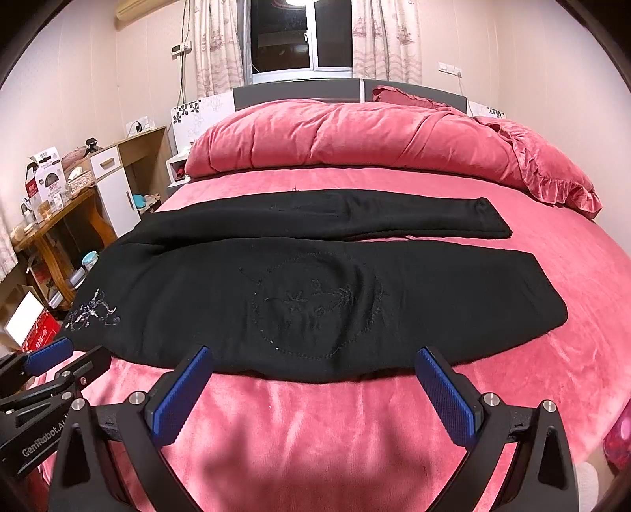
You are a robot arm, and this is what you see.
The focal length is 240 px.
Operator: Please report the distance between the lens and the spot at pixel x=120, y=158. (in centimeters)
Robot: Around 110.7 centimeters.
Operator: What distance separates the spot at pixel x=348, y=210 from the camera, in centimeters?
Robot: Around 38.6 centimeters.
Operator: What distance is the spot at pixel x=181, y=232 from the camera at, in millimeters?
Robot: I'd estimate 348 millimeters.
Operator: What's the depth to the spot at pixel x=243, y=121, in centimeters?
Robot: About 61.1 centimeters from the camera.
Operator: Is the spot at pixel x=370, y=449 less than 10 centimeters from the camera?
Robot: no
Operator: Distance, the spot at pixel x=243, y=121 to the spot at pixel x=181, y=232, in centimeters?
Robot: 48.3 centimeters
